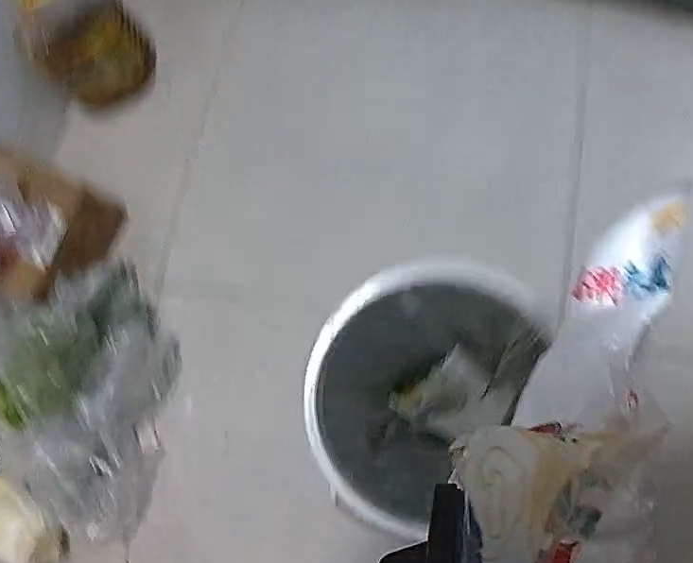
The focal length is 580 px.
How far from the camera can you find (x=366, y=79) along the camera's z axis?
2.814 feet

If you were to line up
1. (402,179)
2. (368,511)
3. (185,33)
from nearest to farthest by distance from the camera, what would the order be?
(368,511), (402,179), (185,33)

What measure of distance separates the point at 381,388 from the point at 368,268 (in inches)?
8.12

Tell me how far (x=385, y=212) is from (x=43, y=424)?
0.57 m

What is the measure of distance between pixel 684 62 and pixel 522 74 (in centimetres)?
27.7

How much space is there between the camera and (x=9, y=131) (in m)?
0.82

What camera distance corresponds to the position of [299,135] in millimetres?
857

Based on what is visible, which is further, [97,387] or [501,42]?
[501,42]

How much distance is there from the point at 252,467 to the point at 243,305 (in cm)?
22.4

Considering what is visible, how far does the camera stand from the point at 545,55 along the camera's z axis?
0.82 meters

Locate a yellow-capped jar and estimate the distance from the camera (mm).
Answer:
(96, 36), 775 mm

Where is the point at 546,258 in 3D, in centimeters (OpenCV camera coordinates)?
(26.8, -3.4, 74.8)

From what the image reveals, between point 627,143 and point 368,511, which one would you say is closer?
point 368,511

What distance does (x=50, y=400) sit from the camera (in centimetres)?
70.7

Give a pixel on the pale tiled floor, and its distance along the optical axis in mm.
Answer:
[419,101], 833 mm

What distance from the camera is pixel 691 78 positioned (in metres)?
0.77

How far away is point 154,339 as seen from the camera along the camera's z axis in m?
0.80

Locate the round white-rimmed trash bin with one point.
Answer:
[352, 309]

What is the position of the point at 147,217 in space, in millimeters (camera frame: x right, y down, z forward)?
(-316, -104, 880)

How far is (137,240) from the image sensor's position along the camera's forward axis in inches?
34.42
